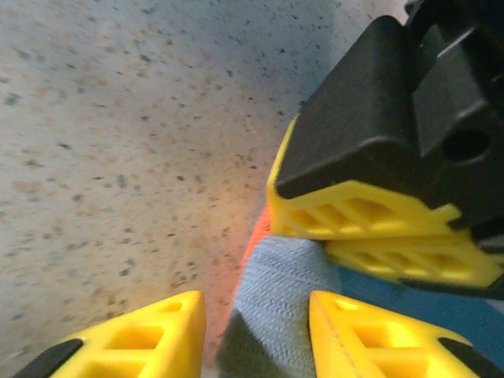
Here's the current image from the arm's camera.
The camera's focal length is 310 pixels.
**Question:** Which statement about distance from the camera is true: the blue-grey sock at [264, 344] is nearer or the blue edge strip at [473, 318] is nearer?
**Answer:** the blue-grey sock is nearer

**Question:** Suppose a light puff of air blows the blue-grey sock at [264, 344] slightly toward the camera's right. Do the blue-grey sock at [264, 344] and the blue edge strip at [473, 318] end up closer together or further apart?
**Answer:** closer together

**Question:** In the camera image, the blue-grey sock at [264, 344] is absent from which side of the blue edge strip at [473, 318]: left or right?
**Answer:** right

